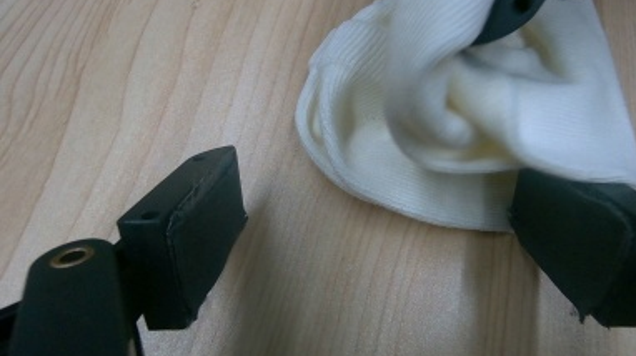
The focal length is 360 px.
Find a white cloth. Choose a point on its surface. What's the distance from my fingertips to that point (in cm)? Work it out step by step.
Where the fingertips would meet: at (385, 184), depth ≈ 11.2 cm
White cloth: at (430, 113), depth ≈ 6.7 cm
Forward = object depth - fingertip depth = 6.7 - 11.2 = -4.5 cm
Right of the fingertips ≈ 0.5 cm
Down from the fingertips ≈ -1.4 cm
Distance = √(forward² + right² + down²) = √((-4.5)² + 0.5² + (-1.4)²) = 4.7 cm
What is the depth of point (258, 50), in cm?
12.9
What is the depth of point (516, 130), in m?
0.066
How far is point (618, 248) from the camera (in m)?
0.059
